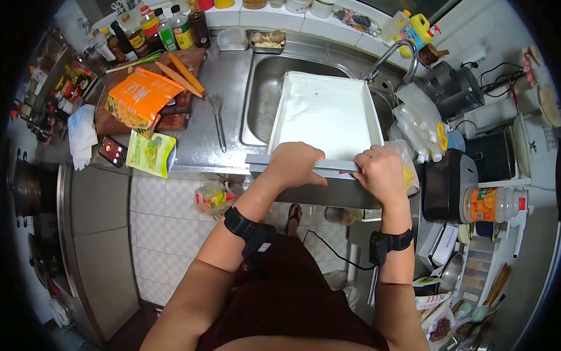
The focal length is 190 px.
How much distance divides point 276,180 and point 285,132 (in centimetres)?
30.5

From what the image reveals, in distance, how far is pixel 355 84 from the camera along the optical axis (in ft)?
2.06

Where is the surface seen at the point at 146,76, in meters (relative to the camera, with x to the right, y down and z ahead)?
(-0.480, -0.354, 0.468)

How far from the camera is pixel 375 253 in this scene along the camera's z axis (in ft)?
0.91

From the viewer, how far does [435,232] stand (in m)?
0.57

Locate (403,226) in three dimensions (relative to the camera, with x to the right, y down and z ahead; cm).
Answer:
(22.2, 9.2, 27.4)

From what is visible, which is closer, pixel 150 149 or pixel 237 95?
pixel 150 149

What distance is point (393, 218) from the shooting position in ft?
0.91

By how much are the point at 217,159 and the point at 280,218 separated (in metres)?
0.90

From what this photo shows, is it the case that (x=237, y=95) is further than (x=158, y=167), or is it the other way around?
(x=237, y=95)

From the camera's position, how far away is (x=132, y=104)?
0.43m

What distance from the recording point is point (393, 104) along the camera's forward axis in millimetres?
678

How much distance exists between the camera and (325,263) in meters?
1.34

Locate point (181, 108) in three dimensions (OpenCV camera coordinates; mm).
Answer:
(-295, -199, 475)

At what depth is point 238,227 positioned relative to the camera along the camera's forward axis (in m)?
0.29

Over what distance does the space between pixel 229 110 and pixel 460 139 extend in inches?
40.38

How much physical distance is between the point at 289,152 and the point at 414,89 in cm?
68.2

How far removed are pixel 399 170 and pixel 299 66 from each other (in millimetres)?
667

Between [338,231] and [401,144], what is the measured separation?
94.2 centimetres

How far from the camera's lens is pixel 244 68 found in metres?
0.61
